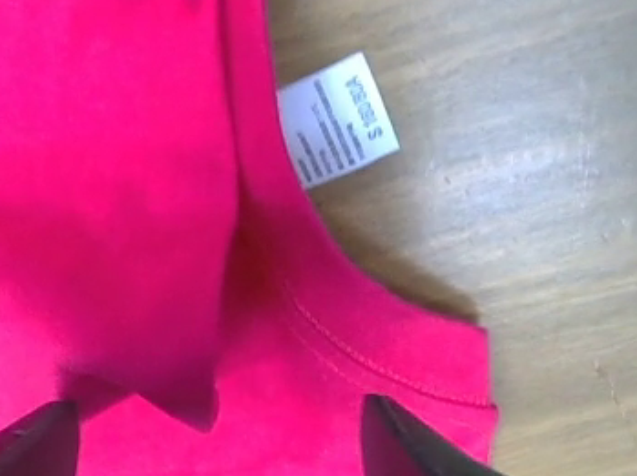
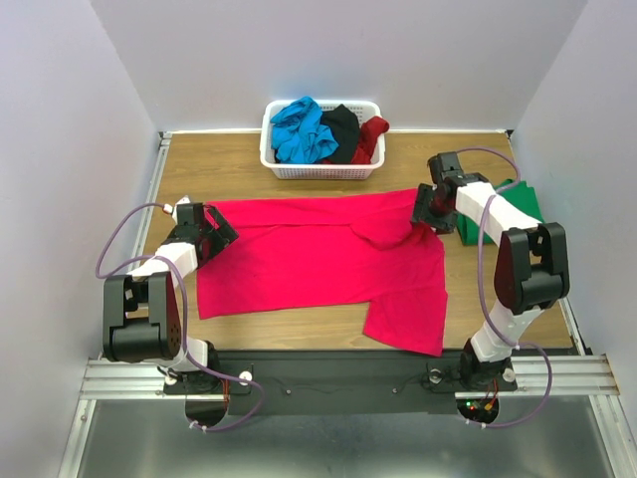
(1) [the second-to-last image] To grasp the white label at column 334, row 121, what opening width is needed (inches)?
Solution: 0.9 inches.
